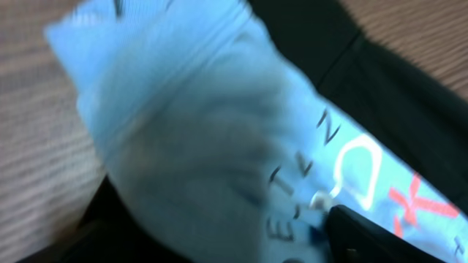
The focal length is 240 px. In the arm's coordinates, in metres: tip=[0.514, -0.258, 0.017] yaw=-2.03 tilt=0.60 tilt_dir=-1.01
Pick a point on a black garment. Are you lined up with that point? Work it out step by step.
Black garment: at (408, 110)
Spot straight below the gripper: (230, 217)
Gap right in the image ≈ 0.120 m
Gap up in the image ≈ 0.051 m
Image right, in the arm's axes = (cos(yaw), sin(yaw)) = (cos(-2.03), sin(-2.03)) = (-0.443, -0.896)
Image up, in the arm's axes = (-sin(yaw), cos(yaw)) = (0.896, -0.443)
Move = gap right · image right + gap up · image up = 0.120 · (-0.443, -0.896) + 0.051 · (0.896, -0.443) = (-0.007, -0.130) m
Goal = tip + move = (0.514, -0.258) + (-0.007, -0.130) = (0.507, -0.388) m
Length of the move = √((-0.007)² + (-0.130)²) = 0.130 m
Lined up (within 0.02 m)? 0.130 ≥ 0.02, so no
